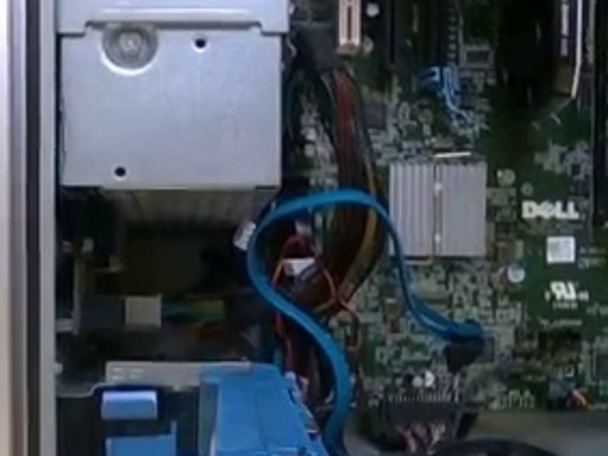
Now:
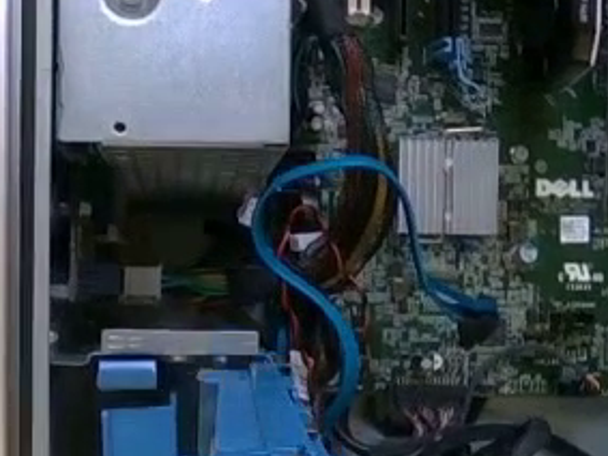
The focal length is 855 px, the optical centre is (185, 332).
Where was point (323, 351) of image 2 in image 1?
[317, 371]
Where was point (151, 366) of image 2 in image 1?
[152, 397]
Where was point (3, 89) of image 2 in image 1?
[5, 118]
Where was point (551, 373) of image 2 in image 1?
[539, 389]
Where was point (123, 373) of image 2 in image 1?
[126, 403]
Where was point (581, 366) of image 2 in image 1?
[567, 383]
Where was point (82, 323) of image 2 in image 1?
[86, 351]
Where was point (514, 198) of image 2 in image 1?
[501, 220]
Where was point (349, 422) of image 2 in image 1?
[344, 439]
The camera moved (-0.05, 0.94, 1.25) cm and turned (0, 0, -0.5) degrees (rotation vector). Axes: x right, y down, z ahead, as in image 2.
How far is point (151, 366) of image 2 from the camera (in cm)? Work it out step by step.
In image 1: (152, 397)
Lens distortion: small
Corrected for the turn = (152, 397) rotated by (0, 0, 0.5) degrees = (151, 397)
Shift in y = 397 - 366 = 31 px
Pixels from centre = 397 - 332 = 65 px
Depth = (focal length · move down - pixels from centre · move ahead) / shift = (855 · 0.94 - 65 · 1.25) / 31 = (803.7 - 81.25) / 31 = 722.45 / 31 = 23.3 cm
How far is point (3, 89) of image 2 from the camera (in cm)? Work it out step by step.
In image 1: (5, 118)
Lens distortion: small
Corrected for the turn = (5, 118) rotated by (0, 0, 0.5) degrees = (7, 116)
Shift in y = 116 - 89 = 27 px
Pixels from centre = 116 - 332 = -216 px
Depth = (focal length · move down - pixels from centre · move ahead) / shift = (855 · 0.94 - (-216) · 1.25) / 27 = (803.7 - (-270)) / 27 = 1073.7 / 27 = 39.8 cm
